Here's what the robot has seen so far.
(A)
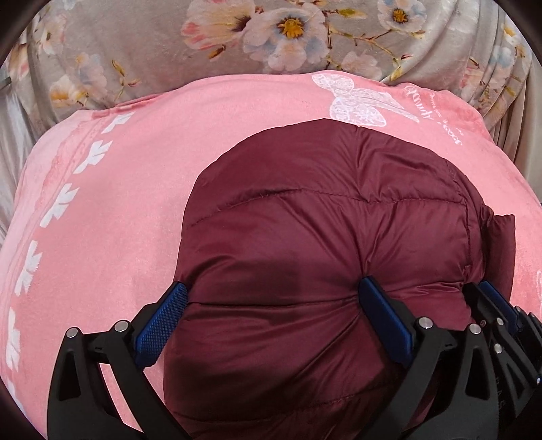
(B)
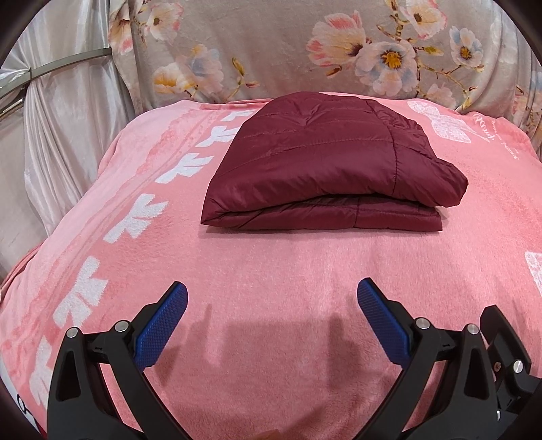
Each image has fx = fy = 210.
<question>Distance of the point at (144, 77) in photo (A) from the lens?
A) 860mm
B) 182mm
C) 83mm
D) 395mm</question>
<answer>D) 395mm</answer>
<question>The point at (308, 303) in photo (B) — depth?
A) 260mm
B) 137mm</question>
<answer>B) 137mm</answer>
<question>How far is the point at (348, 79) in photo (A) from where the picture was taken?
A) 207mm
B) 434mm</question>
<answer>B) 434mm</answer>
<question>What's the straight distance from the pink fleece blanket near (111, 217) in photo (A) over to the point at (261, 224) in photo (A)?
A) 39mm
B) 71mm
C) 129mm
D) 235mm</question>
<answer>D) 235mm</answer>
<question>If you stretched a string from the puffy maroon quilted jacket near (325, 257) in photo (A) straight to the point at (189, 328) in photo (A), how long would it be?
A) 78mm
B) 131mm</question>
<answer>A) 78mm</answer>
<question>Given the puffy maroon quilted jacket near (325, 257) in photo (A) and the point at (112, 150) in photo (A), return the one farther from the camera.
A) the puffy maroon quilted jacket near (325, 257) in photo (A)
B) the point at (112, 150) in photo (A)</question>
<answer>B) the point at (112, 150) in photo (A)</answer>
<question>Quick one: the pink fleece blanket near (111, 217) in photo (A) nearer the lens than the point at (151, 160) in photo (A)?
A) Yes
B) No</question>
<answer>A) Yes</answer>
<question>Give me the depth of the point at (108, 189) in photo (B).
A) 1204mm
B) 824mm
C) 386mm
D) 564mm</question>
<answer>C) 386mm</answer>
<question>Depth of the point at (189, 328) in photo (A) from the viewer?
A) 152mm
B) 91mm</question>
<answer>B) 91mm</answer>
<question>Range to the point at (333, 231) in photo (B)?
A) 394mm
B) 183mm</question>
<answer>B) 183mm</answer>
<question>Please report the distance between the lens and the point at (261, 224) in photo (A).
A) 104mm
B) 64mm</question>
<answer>A) 104mm</answer>
